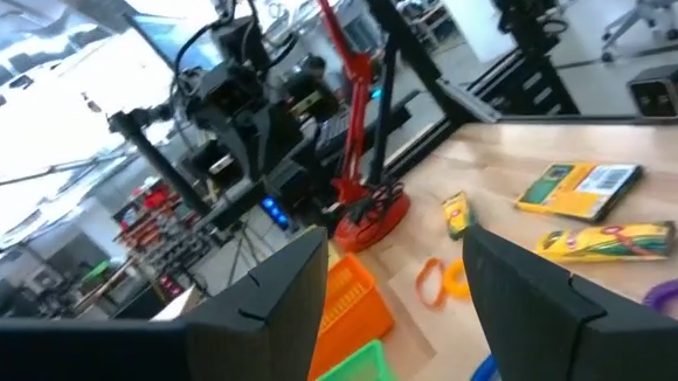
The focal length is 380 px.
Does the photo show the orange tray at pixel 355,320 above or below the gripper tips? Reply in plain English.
In the photo, the orange tray at pixel 355,320 is below the gripper tips.

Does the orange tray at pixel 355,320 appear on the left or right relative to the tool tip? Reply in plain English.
Left, I think.

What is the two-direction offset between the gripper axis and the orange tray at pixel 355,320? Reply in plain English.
Go 0.7 inches left and 8.3 inches down.

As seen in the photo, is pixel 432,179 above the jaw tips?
Yes.

